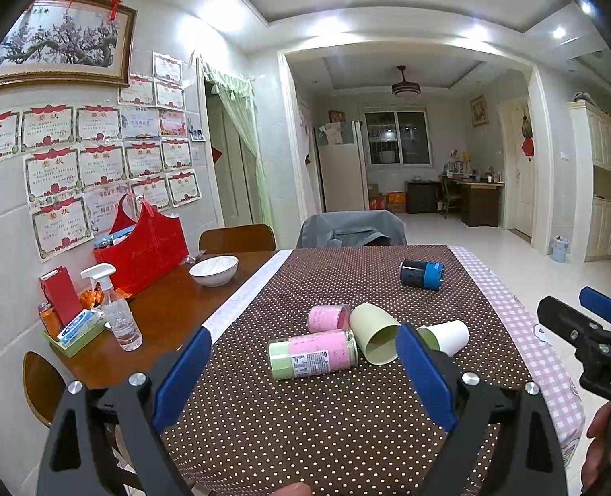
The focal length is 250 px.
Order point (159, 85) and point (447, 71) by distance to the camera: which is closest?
point (159, 85)
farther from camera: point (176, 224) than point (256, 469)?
yes
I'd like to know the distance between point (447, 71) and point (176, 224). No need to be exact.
around 176 in
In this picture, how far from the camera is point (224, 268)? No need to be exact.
around 32 in
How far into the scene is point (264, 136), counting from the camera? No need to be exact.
around 95 in
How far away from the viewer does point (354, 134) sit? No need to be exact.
around 142 in
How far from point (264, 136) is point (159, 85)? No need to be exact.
around 57 in
